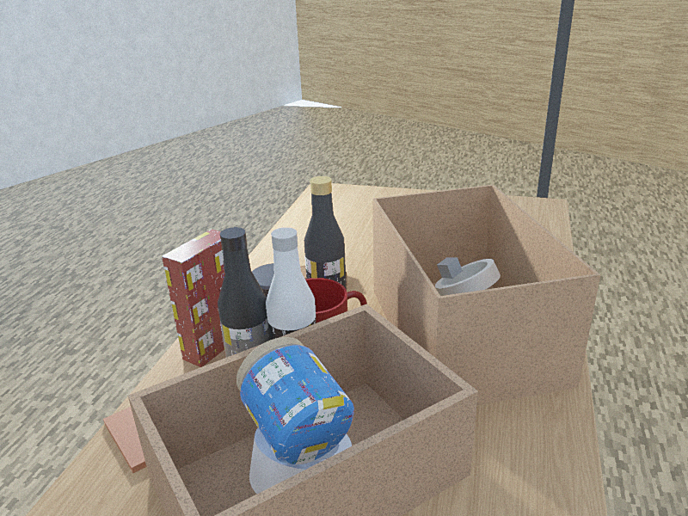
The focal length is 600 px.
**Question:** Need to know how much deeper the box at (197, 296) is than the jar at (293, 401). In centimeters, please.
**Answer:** 25.5 cm

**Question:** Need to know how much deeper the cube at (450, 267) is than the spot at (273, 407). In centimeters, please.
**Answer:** 35.5 cm

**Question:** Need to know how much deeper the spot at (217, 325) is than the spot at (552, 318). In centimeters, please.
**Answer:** 13.5 cm

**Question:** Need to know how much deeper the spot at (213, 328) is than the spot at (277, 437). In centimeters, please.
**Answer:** 30.4 cm

